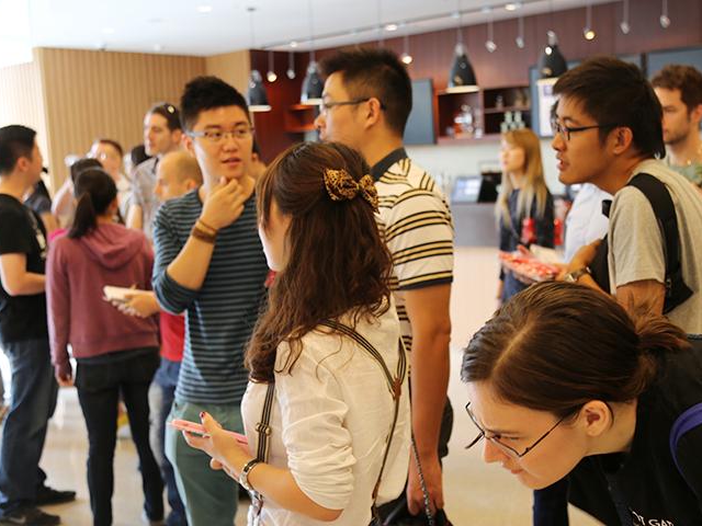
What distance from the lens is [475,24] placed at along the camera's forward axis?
41.8ft

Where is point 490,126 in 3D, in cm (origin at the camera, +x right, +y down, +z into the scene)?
(227, -222, 1267)

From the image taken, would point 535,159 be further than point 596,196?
Yes

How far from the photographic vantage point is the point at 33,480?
3.65 meters

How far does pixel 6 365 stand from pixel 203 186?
17.5 ft

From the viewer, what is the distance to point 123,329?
10.7 ft

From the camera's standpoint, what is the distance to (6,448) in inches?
141

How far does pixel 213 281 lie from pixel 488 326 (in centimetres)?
122

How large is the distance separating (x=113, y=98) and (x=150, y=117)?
10011 mm

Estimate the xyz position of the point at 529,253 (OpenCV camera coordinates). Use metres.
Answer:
(0.67, -0.04, 2.92)

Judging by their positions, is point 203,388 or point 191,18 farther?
point 191,18

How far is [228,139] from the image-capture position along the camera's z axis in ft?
7.69

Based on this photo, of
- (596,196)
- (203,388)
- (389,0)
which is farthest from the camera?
(389,0)

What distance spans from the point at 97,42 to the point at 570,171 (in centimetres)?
1233

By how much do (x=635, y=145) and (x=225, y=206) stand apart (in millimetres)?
1064

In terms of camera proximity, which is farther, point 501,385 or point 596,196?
point 596,196

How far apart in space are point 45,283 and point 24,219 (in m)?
0.29

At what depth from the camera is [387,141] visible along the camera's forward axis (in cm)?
219

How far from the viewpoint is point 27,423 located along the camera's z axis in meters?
3.64

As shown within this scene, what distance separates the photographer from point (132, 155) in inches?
245

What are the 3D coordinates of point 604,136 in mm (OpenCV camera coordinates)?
(604, -302, 1838)

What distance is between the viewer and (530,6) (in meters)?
11.3

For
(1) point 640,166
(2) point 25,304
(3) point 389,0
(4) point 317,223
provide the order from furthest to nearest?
(3) point 389,0 > (2) point 25,304 > (1) point 640,166 > (4) point 317,223
